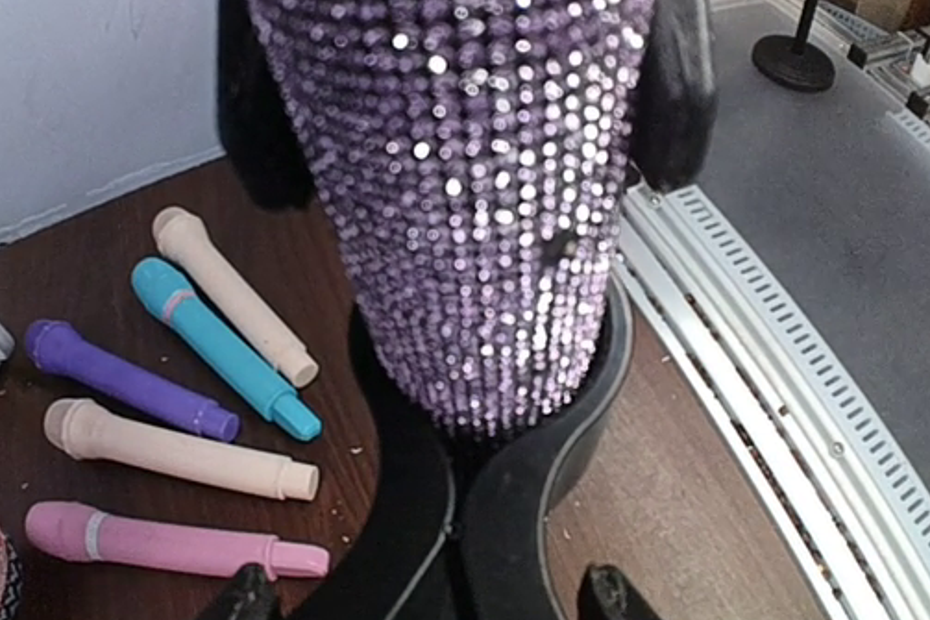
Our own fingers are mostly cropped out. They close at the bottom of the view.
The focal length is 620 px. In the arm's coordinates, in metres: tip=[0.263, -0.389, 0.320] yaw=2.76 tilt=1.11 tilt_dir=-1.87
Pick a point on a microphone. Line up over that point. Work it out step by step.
Microphone: at (453, 130)
Going straight down, the gripper lands at: (430, 601)
Gap right in the image ≈ 0.012 m
Gap up in the image ≈ 0.025 m
Image right, in the arm's axes = (cos(yaw), sin(yaw)) = (cos(2.76), sin(2.76)) = (-0.928, 0.372)
Image up, in the arm's axes = (-sin(yaw), cos(yaw)) = (-0.372, -0.928)
Move = gap right × image right + gap up × image up = 0.012 × (-0.928, 0.372) + 0.025 × (-0.372, -0.928) = (-0.020, -0.019) m
New position = tip + move = (0.263, -0.389) + (-0.020, -0.019) = (0.243, -0.408) m
Length of the move = √((-0.020)² + (-0.019)²) = 0.028 m
Already lined up (within 0.02 m)? 0.028 ≥ 0.02, so no
